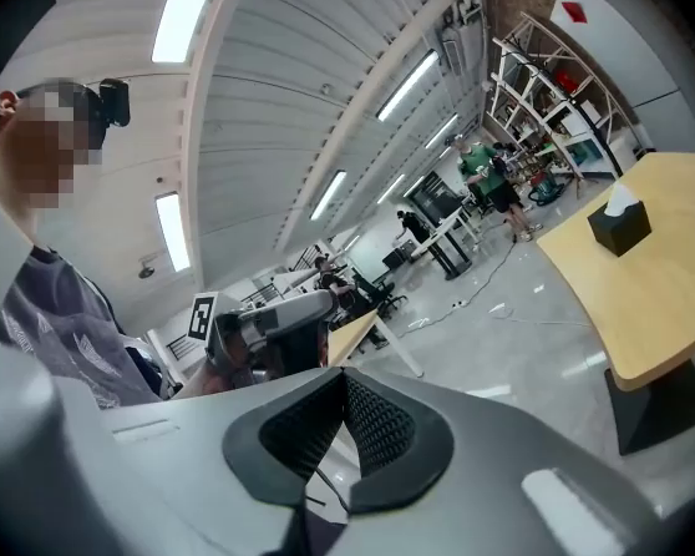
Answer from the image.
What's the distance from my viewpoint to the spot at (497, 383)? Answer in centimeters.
~89.8 cm.

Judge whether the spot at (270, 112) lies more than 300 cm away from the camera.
No.

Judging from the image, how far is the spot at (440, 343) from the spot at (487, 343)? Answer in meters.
~0.559 m.

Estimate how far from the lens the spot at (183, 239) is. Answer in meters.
~1.539 m.

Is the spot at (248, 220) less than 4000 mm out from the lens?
Yes.

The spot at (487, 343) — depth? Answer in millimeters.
~1250 mm.

